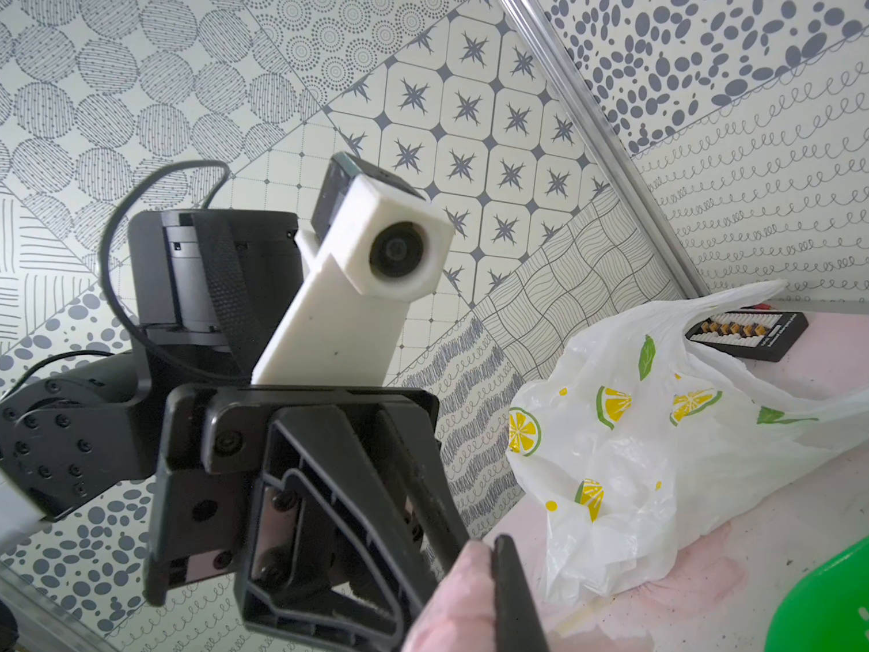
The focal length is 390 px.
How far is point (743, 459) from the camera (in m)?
0.345
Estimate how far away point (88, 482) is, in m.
0.176
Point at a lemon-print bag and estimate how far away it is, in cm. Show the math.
Location: (653, 440)
Opposite edges: (633, 308), (759, 500)
Apparent size = √((759 - 633)² + (500 - 308)²) = 230 px
Actual size ≈ 26.3 cm
Depth = focal length · actual size / apparent size = 390 · 26.3 / 230 = 44.6 cm
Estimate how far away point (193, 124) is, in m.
0.498
